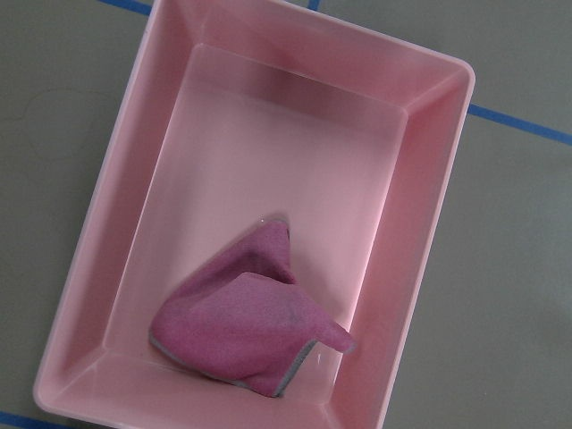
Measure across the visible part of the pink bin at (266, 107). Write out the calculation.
Physical size: about 24.4 cm
Edge pixels: (97, 187), (421, 274)
Apparent size = sqrt((421 - 97)^2 + (274 - 187)^2) = 335 px
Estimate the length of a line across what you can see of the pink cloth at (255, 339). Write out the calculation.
Physical size: about 13.7 cm
Edge pixels: (206, 264), (286, 385)
Apparent size = sqrt((286 - 206)^2 + (385 - 264)^2) = 145 px
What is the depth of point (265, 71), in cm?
40.3
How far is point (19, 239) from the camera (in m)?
0.380
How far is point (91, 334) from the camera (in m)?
0.348
